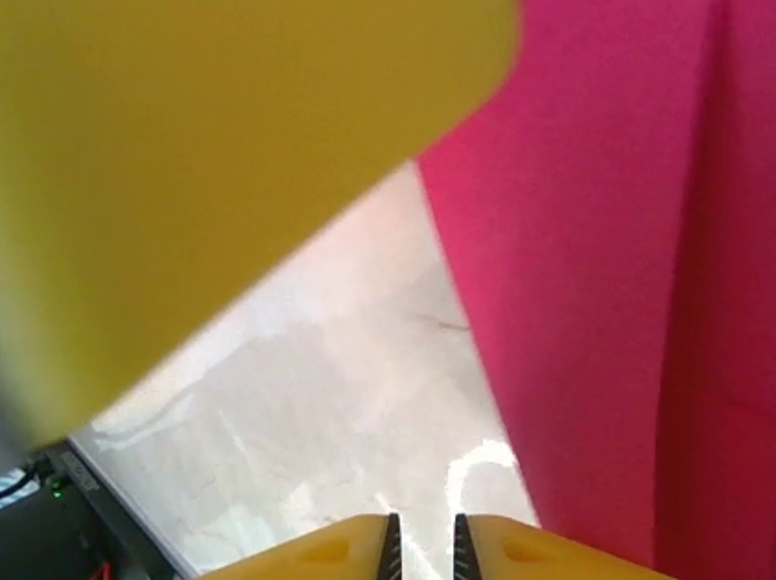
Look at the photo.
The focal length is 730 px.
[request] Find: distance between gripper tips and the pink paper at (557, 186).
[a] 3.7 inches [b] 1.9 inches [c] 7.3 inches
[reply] b
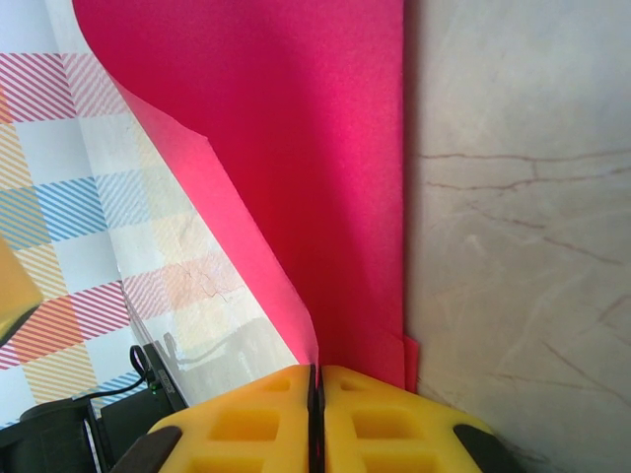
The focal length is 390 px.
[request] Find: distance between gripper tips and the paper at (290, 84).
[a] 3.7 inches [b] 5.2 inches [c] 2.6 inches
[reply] c
